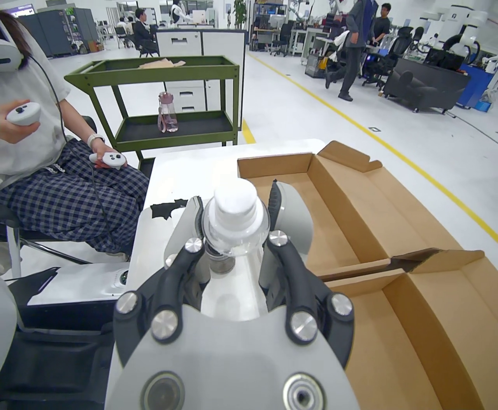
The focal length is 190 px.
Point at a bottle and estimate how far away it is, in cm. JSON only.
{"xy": [166, 121], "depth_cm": 111.0}
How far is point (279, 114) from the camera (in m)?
2.359
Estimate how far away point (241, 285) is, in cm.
33.3
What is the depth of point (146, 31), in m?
3.642
